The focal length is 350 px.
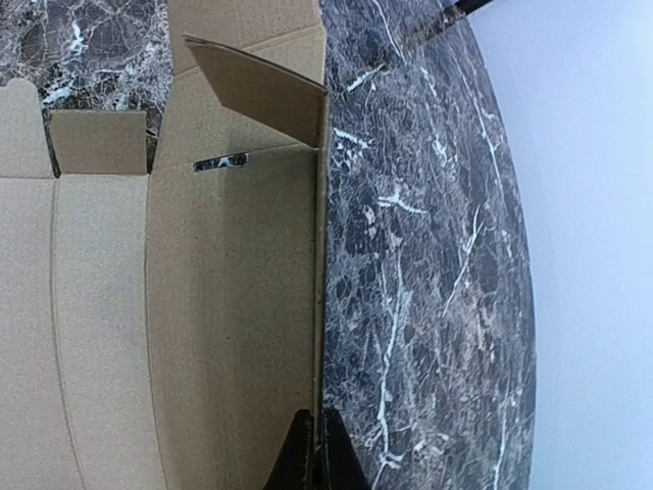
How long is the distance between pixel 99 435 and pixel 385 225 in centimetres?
26.8

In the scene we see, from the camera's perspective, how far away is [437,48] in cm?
44.7

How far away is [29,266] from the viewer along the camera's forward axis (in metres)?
0.139

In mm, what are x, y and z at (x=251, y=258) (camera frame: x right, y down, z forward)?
(-26, 5, 136)

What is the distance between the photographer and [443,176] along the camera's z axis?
14.81 inches

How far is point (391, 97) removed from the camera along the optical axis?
347mm

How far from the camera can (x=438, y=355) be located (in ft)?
1.051

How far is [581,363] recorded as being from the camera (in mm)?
436

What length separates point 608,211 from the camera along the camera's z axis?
417 millimetres

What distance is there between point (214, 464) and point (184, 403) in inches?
1.41

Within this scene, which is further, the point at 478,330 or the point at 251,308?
the point at 478,330

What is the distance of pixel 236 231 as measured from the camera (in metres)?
0.140

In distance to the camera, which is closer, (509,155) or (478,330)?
(478,330)

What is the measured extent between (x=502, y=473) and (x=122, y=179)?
1.851 ft

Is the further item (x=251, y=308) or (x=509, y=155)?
(x=509, y=155)

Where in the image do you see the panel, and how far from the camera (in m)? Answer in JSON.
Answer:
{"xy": [204, 306], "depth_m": 0.156}

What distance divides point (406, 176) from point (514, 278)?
0.260 meters

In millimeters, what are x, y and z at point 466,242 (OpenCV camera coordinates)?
(175, -4, 384)
